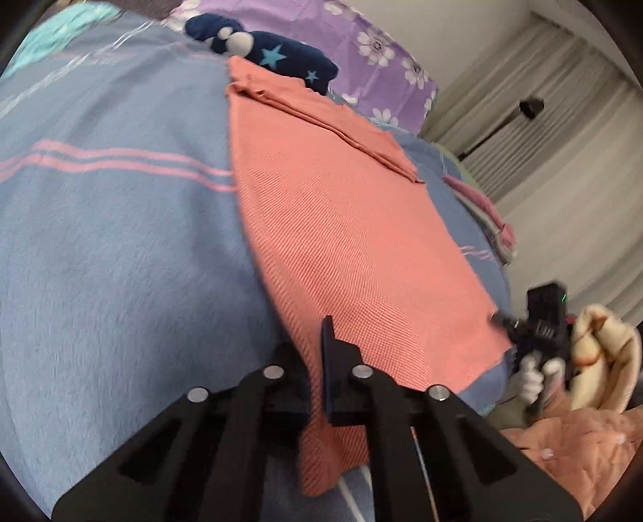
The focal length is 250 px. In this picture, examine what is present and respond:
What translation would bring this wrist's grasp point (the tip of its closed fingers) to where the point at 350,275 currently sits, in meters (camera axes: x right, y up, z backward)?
(0.019, 0.026, -0.015)

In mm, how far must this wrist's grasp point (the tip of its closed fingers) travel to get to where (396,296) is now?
62

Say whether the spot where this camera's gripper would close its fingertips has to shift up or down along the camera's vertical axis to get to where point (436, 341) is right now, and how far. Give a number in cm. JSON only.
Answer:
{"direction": "down", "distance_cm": 2.5}

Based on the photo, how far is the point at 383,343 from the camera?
0.13 meters

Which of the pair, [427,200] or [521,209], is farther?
[521,209]

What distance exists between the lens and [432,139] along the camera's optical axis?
4.866 feet

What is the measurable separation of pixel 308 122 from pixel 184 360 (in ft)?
0.97

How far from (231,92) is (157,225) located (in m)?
0.21

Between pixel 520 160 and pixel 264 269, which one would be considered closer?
pixel 264 269

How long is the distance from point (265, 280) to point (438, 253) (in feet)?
0.74

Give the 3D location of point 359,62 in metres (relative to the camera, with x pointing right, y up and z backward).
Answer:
(0.195, 0.972, -0.903)

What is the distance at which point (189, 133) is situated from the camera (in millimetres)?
143

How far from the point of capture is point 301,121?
266 millimetres

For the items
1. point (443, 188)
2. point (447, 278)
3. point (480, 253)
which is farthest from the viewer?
point (443, 188)

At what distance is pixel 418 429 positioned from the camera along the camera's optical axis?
2.39 inches

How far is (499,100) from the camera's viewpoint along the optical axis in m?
1.03

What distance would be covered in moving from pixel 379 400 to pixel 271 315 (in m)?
0.06

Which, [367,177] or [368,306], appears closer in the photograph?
[368,306]

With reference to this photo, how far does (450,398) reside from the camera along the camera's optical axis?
60 mm

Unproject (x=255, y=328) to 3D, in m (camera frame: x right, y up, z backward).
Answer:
(-0.027, -0.029, -0.102)

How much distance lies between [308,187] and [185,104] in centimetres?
13.8

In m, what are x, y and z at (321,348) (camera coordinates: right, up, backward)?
(0.001, -0.035, -0.096)

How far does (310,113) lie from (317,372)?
0.31m

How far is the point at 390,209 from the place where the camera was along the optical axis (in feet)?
0.81

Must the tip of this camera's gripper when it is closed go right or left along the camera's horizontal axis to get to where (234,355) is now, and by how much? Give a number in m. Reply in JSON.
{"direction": "left", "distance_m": 0.034}

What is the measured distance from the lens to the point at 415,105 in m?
1.17

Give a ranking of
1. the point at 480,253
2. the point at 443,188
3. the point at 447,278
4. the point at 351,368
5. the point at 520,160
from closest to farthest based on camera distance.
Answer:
1. the point at 351,368
2. the point at 447,278
3. the point at 480,253
4. the point at 443,188
5. the point at 520,160
